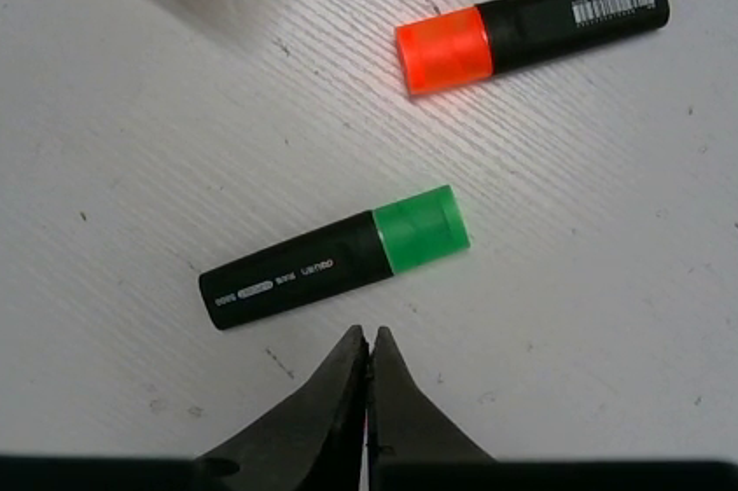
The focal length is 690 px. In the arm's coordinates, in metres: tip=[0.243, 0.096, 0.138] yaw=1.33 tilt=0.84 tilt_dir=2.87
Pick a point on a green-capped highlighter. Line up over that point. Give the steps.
Green-capped highlighter: at (336, 259)
Going straight down, the gripper lands at: (372, 290)
Offset right in the image ≈ -0.014 m
Offset up in the image ≈ 0.013 m
Image right, in the arm's axes = (cos(yaw), sin(yaw)) = (cos(1.33), sin(1.33)) = (0.238, 0.971)
Image up, in the arm's axes = (-sin(yaw), cos(yaw)) = (-0.971, 0.238)
Move = offset right * image right + offset up * image up = -0.014 * (0.238, 0.971) + 0.013 * (-0.971, 0.238) = (-0.016, -0.011) m
Target = tip + move = (0.243, 0.096) + (-0.016, -0.011) = (0.227, 0.085) m
Distance to move = sqrt((-0.016)^2 + (-0.011)^2) = 0.019 m
Lined up before moving (within 0.02 m)? 0.019 < 0.02, so yes
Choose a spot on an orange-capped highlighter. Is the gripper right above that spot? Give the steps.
Orange-capped highlighter: at (532, 27)
Going straight down, the gripper lands at: (372, 290)
Offset right in the image ≈ 0.060 m
Offset up in the image ≈ 0.100 m
Image right, in the arm's axes = (cos(yaw), sin(yaw)) = (cos(1.33), sin(1.33)) = (0.238, 0.971)
Image up, in the arm's axes = (-sin(yaw), cos(yaw)) = (-0.971, 0.238)
Move = offset right * image right + offset up * image up = 0.060 * (0.238, 0.971) + 0.100 * (-0.971, 0.238) = (-0.083, 0.082) m
Target = tip + move = (0.243, 0.096) + (-0.083, 0.082) = (0.160, 0.178) m
Distance to move = sqrt((-0.083)^2 + 0.082^2) = 0.117 m
Lined up (within 0.02 m)? 0.117 >= 0.02, so no
